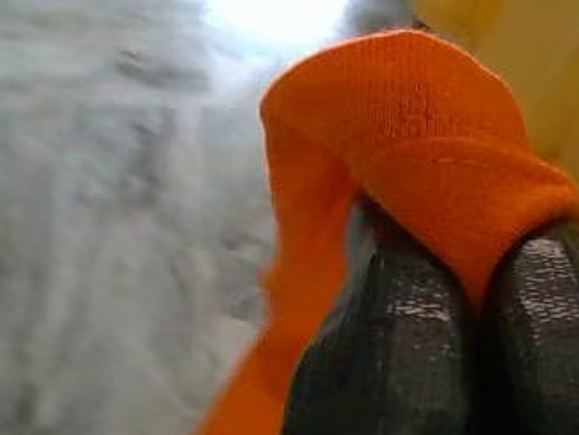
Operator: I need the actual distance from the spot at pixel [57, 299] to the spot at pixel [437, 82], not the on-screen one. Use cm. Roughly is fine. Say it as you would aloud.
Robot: one hundred centimetres
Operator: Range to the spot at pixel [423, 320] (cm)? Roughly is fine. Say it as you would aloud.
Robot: six centimetres
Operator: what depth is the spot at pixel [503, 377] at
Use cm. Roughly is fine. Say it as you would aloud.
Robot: six centimetres
